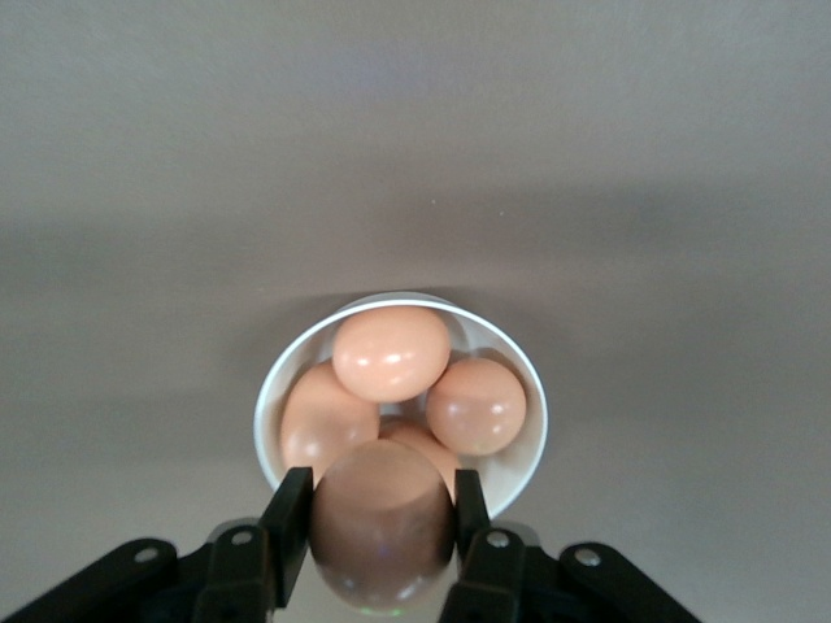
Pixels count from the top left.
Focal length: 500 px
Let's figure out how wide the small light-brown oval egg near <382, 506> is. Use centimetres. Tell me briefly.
3.9 cm, roughly.
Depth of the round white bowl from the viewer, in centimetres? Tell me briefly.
22.3 cm, roughly.
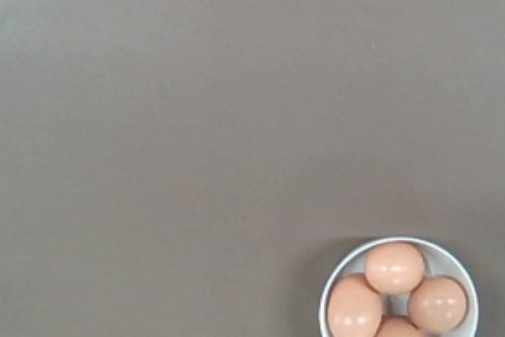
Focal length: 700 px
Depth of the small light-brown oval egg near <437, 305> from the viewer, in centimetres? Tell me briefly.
51.8 cm, roughly.
